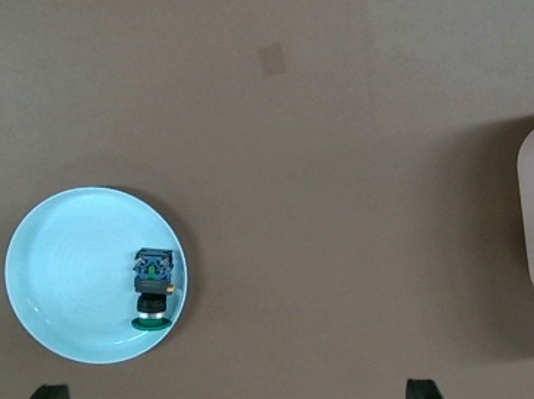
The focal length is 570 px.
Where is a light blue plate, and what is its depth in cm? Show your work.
Position in the image: (73, 248)
Edge pixels: (96, 188), (96, 363)
Size in pixels = 363 - 188 = 175 px
Physical size ≈ 18.1 cm
Distance from the camera = focal length × physical size / size in pixels = 570 × 18.1 / 175 = 59.0 cm
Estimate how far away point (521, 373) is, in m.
0.60
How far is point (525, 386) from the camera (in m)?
0.60
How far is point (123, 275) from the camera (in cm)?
58.5
